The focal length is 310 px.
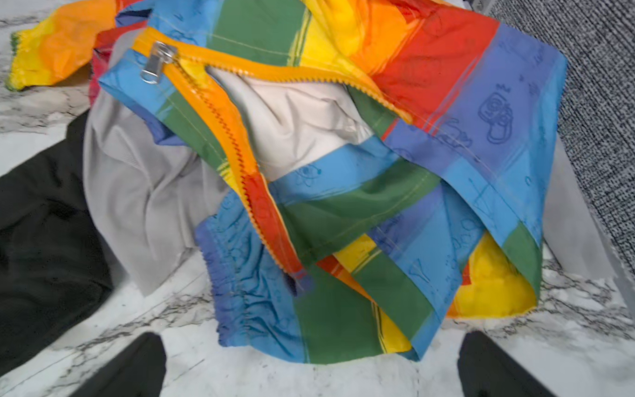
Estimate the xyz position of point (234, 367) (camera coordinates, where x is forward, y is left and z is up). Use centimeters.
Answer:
(21.5, 5.5, -10.3)

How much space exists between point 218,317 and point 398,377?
0.415 ft

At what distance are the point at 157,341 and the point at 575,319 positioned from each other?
0.289 metres

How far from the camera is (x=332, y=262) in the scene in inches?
8.53

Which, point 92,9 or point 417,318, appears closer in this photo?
point 417,318

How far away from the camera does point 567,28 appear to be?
35.3 cm

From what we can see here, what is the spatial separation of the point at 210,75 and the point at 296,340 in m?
0.169

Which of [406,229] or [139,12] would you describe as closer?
[406,229]

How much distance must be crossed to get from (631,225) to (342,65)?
0.339 m

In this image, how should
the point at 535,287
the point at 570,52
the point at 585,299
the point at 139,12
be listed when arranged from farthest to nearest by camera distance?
the point at 570,52
the point at 139,12
the point at 585,299
the point at 535,287

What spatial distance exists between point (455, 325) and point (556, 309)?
8.2cm

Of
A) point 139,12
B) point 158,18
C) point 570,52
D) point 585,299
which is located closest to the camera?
point 158,18

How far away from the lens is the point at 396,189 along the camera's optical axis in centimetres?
19.9

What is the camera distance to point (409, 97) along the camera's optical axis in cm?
22.2

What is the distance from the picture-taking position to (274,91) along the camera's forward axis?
7.02 inches

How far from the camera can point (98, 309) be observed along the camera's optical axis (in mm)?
224

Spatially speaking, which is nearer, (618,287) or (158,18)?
(158,18)

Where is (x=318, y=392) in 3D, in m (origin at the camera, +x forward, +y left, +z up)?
(0.213, -0.001, -0.116)

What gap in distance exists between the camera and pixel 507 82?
0.693 ft

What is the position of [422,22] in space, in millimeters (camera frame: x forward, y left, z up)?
(227, -79, 125)

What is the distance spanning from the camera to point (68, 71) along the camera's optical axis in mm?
263

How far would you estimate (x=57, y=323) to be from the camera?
0.211 meters

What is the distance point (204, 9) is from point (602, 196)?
1.374 ft
